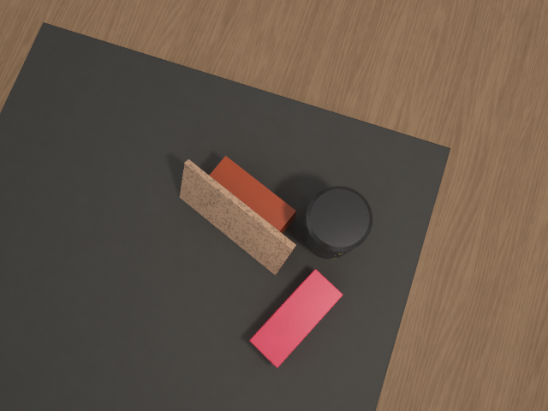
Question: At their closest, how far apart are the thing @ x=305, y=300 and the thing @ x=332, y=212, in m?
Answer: 0.017 meters

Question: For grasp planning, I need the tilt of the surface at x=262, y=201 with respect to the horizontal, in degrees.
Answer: 0°

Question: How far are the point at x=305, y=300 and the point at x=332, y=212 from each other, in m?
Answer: 0.126 meters

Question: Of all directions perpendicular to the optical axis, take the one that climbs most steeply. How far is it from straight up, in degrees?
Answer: 79°

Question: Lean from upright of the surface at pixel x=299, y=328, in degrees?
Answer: 90°

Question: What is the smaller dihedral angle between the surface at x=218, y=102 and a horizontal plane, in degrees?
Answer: 0°

